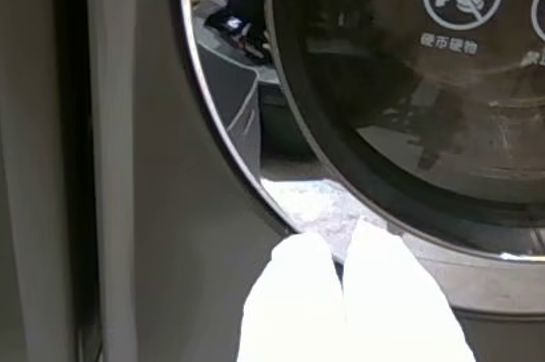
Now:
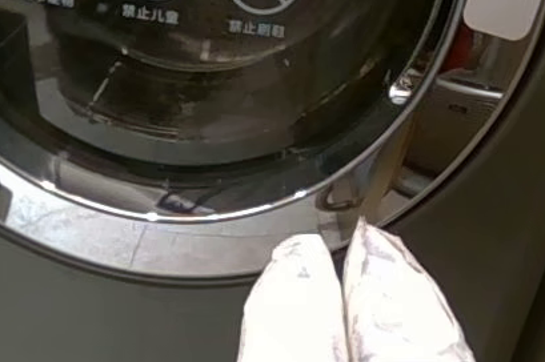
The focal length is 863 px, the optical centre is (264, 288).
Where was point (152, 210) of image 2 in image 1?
[501, 250]
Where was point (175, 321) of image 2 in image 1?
[494, 357]
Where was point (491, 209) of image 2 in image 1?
out of view
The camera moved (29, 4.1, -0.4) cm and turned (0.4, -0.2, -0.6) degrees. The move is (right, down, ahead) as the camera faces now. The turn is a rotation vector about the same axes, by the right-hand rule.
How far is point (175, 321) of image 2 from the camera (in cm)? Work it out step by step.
Match in image 1: (494, 357)
Lens distortion: small
Without the rotation = (494, 357) rotated by (-0.4, 0.2, 0.6) degrees = (497, 366)
Disparity in x = 497 - 175 = 322 px
Pixels from centre = 497 - 264 = 233 px
Depth = (focal length * move right - pixels from centre * move ahead) / disparity = (863 * 29 - 233 * (-0.4)) / 322 = (25027 - (-93.2)) / 322 = 25120.2 / 322 = 78.0 cm
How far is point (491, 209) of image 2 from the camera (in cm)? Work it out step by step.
Match in image 1: out of view, so can't triangulate
Estimated depth ≈ 69.9 cm
